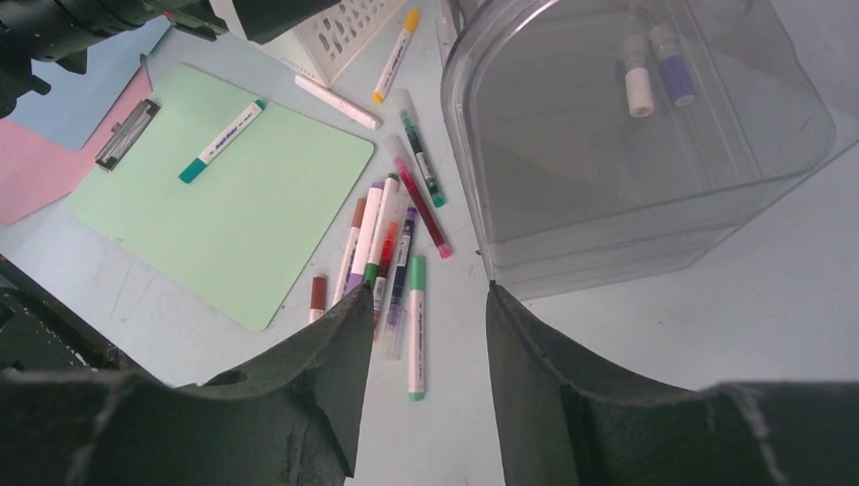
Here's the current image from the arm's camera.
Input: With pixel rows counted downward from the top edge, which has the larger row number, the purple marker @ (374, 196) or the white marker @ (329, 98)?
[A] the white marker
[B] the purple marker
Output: B
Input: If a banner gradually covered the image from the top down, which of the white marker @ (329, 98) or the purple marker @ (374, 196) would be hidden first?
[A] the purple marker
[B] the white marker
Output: B
